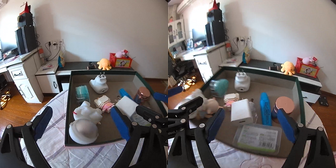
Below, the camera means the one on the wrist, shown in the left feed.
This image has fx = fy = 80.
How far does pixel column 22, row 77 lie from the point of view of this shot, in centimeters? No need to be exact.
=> I'd estimate 75 centimeters.
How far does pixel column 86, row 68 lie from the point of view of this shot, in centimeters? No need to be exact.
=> I'd estimate 108 centimeters.
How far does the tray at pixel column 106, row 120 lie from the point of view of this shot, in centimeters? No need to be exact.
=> I'd estimate 19 centimeters.
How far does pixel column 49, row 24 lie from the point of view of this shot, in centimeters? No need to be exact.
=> I'd estimate 85 centimeters.
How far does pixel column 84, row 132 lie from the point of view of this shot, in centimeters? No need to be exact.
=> I'd estimate 10 centimeters.
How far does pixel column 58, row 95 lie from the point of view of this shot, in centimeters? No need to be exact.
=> I'd estimate 27 centimeters.
